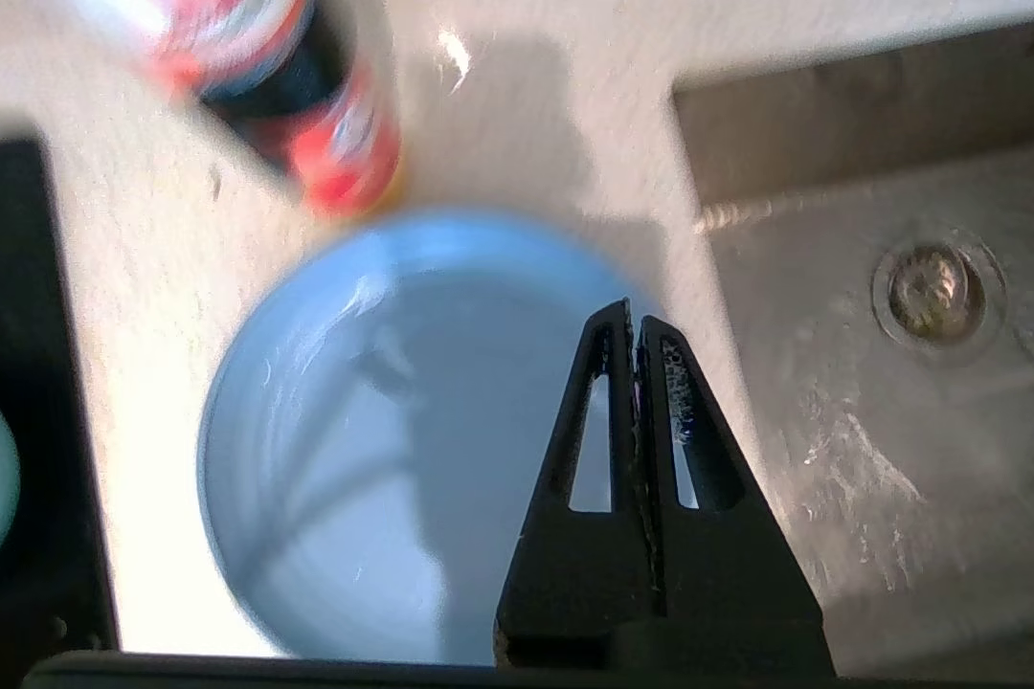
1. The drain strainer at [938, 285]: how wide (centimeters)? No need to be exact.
7 centimeters
